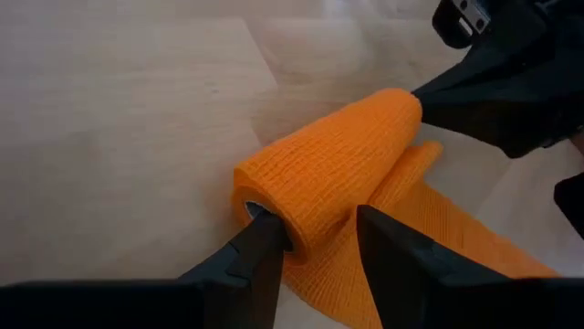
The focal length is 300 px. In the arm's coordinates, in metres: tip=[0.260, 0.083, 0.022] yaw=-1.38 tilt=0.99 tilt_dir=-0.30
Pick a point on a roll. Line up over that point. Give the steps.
Roll: pixel (324, 178)
Going straight down, the gripper lands at: (321, 218)
Gap right in the image ≈ -0.005 m
Gap up in the image ≈ 0.012 m
Image right, in the arm's axes = (cos(yaw), sin(yaw)) = (cos(-1.38), sin(-1.38)) = (0.190, -0.982)
Image up, in the arm's axes = (-sin(yaw), cos(yaw)) = (0.982, 0.190)
Move = gap right × image right + gap up × image up = -0.005 × (0.190, -0.982) + 0.012 × (0.982, 0.190) = (0.011, 0.007) m
Target = tip + move = (0.260, 0.083) + (0.011, 0.007) = (0.271, 0.090) m
Distance to move = √(0.011² + 0.007²) = 0.013 m
Lined up before the move (within 0.02 m)? 0.013 < 0.02, so yes
